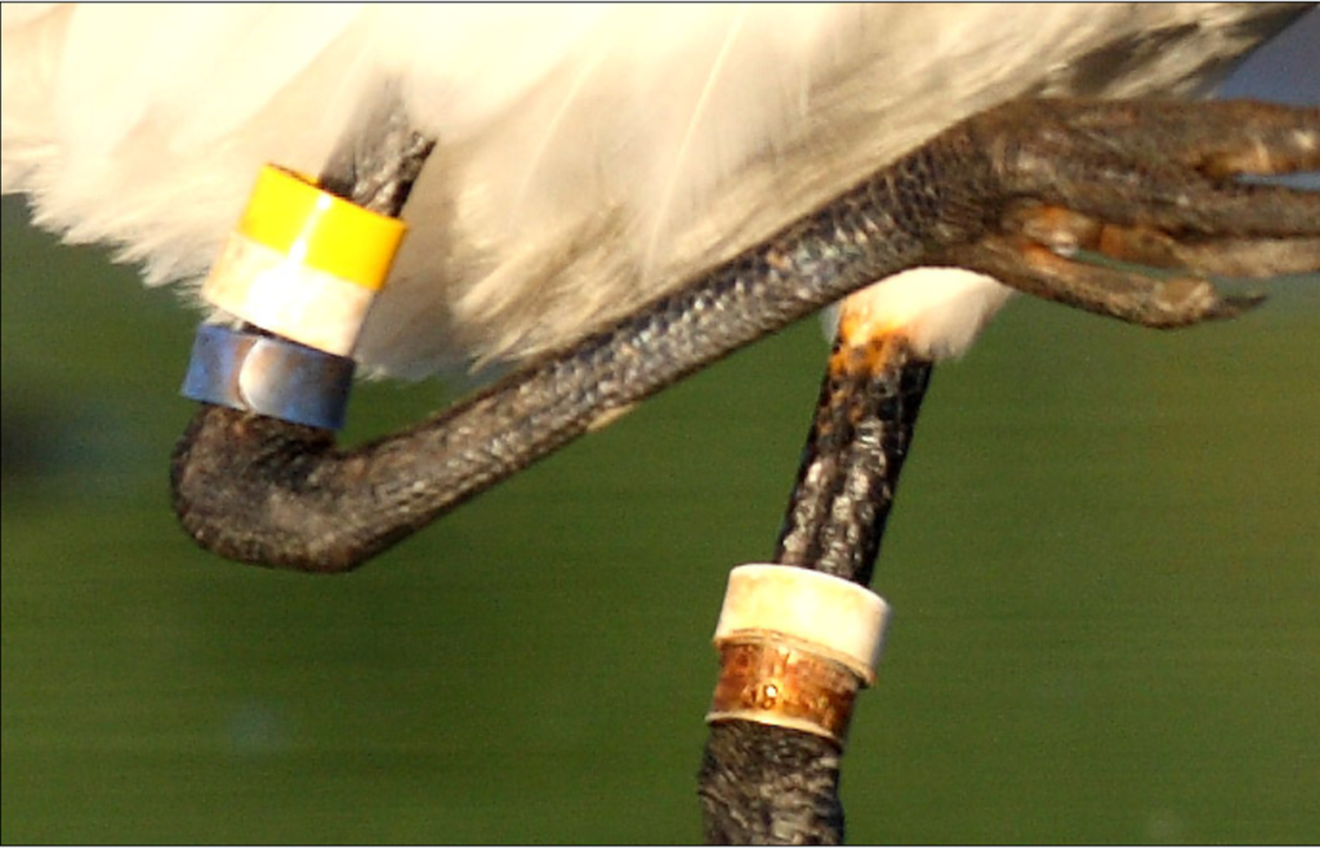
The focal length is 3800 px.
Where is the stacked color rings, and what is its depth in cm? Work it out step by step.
Position in the image: (291, 302)
Endpoints: (255, 410), (329, 193)
Size in pixels = sqrt((329 - 255)^2 + (410 - 193)^2) = 229 px
Actual size: about 2.6 cm
Distance = focal length * actual size / size in pixels = 3800 * 2.6 / 229 = 43.1 cm
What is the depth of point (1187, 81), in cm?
43.3
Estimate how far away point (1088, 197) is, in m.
0.41
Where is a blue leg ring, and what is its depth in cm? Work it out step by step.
Position in the image: (268, 378)
Endpoints: (194, 358), (347, 396)
Size in pixels = sqrt((347 - 194)^2 + (396 - 358)^2) = 158 px
Actual size: about 1.8 cm
Distance = focal length * actual size / size in pixels = 3800 * 1.8 / 158 = 43.3 cm
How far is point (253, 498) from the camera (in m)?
0.44
